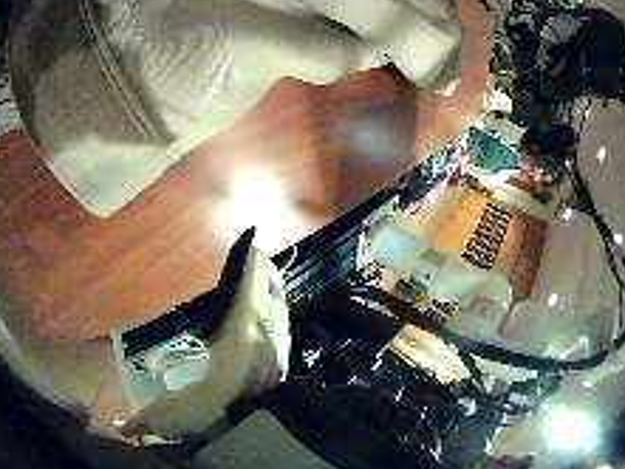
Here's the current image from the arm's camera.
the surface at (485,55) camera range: 32.6 centimeters
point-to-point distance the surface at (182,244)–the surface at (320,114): 14.6 centimeters
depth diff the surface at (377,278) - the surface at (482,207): -413.0 centimeters
